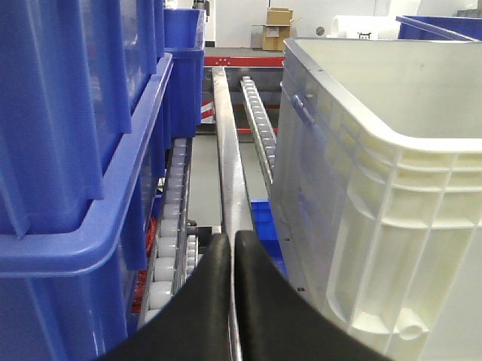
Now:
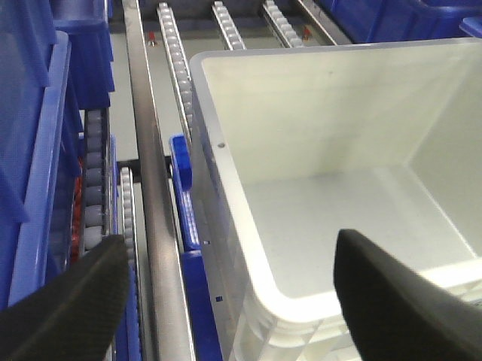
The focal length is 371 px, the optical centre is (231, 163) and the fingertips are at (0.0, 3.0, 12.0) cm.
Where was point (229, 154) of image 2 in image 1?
[328, 74]
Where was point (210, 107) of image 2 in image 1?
[306, 56]
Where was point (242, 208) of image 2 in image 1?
[346, 95]
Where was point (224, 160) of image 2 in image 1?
[323, 76]
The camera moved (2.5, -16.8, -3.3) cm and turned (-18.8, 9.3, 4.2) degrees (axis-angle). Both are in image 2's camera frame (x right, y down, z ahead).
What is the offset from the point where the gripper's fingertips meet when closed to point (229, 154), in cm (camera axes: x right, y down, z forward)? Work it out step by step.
Match in image 1: (328, 74)
Lens distortion: small
With the camera's turn undone = (328, 74) rotated by (18.8, -9.3, -4.2) degrees = (263, -72)
Shift in y = -72 − 154 = -226 px
Pixels from centre = -72 − 163 = -235 px
Depth = (focal length × move down − pixels from centre × move ahead) ÷ shift = (371 × (-16.8) − (-235) × (-3.3)) ÷ (-226) = (-6232.8 − 775.5) ÷ (-226) = -7008.3 ÷ (-226) = 31.0 cm
Right of the camera = (x − centre x) × depth ÷ focal length = (229 − 231) × 31.0 ÷ 371 = -0.2 cm
Down from the camera = (y − centre y) × depth ÷ focal length = (154 − 163) × 31.0 ÷ 371 = -0.8 cm
Offset = (right, down, depth) − fingertips = (-0.2, -0.8, 31.0) − (0.0, 3.0, 12.0) = (-0.2, -3.8, 19.0) cm
Would the fingertips close on that exact spot? no
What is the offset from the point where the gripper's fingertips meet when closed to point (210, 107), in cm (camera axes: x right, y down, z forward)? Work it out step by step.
Match in image 1: (306, 56)
Lens distortion: small
With the camera's turn undone = (306, 56) rotated by (18.8, -9.3, -4.2) degrees = (238, -96)
Shift in y = -96 − 107 = -203 px
Pixels from centre = -96 − 163 = -259 px
Depth = (focal length × move down − pixels from centre × move ahead) ÷ shift = (371 × (-16.8) − (-259) × (-3.3)) ÷ (-203) = (-6232.8 − 854.7) ÷ (-203) = -7087.5 ÷ (-203) = 34.9 cm
Right of the camera = (x − centre x) × depth ÷ focal length = (210 − 231) × 34.9 ÷ 371 = -2.0 cm
Down from the camera = (y − centre y) × depth ÷ focal length = (107 − 163) × 34.9 ÷ 371 = -5.3 cm
Offset = (right, down, depth) − fingertips = (-2.0, -5.3, 34.9) − (0.0, 3.0, 12.0) = (-2.0, -8.3, 22.9) cm
Would the fingertips close on that exact spot? no
